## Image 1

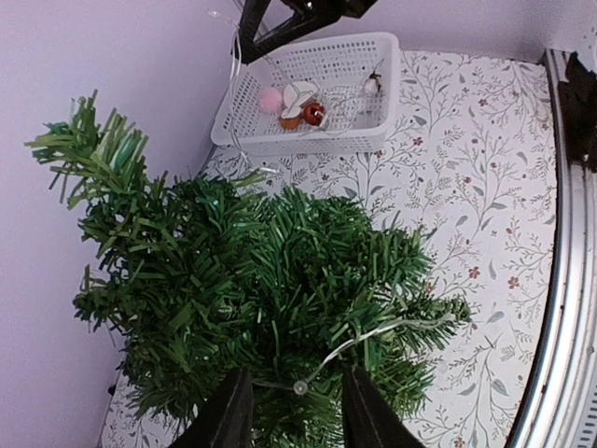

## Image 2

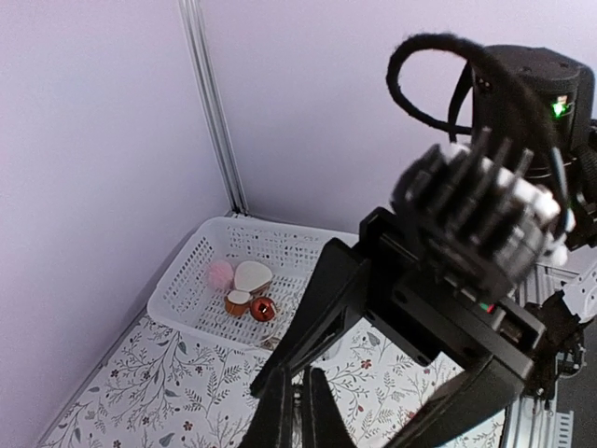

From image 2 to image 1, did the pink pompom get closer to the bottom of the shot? no
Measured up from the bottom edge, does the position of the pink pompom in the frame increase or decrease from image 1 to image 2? decrease
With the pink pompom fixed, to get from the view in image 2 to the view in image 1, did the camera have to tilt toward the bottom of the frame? yes
